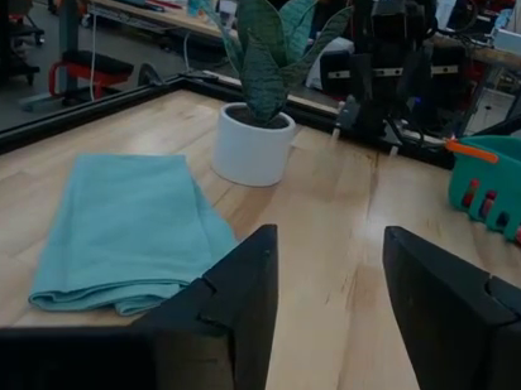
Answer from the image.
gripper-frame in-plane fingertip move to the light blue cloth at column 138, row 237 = Left 6 in / down 4 in.
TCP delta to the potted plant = Left 1 in / up 1 in / forward 14 in.
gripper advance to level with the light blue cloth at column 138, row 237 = 8 in.
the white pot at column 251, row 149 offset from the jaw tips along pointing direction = 14 in.
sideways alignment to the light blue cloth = Left 6 in.
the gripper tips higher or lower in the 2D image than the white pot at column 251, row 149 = Lower.
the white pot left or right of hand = Left.
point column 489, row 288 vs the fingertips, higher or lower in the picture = Lower.
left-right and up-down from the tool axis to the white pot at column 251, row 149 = Left 2 in / down 3 in.
